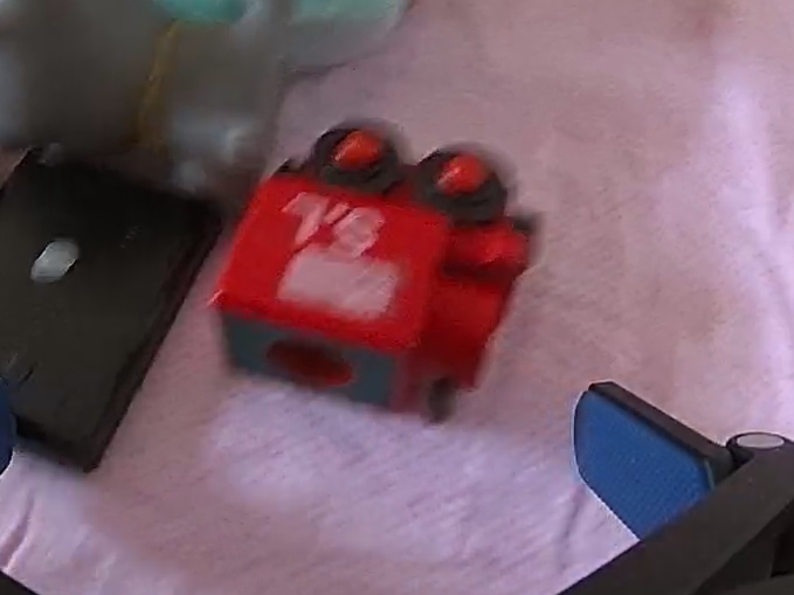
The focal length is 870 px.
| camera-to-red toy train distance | 14.8 centimeters |
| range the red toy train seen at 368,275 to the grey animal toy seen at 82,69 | 6.9 centimeters |
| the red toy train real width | 5.0 centimeters |
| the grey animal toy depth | 16.7 centimeters |
